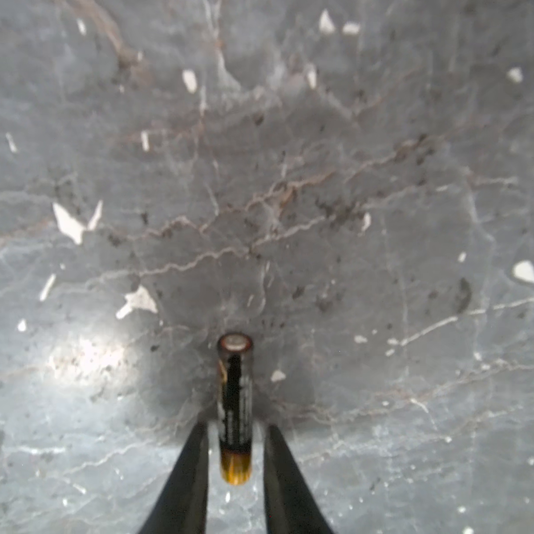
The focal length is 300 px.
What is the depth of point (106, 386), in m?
0.087
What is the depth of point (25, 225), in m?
0.072
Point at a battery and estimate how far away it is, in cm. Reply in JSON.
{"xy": [236, 343], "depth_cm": 8.4}
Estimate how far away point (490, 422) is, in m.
0.103
